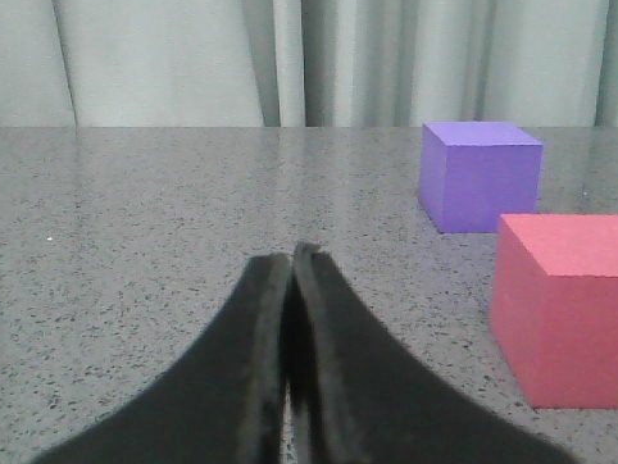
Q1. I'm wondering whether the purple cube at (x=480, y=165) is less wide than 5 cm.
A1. no

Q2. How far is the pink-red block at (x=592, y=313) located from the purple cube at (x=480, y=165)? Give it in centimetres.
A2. ~16.6 cm

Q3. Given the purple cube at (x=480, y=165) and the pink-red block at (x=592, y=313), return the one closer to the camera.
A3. the pink-red block

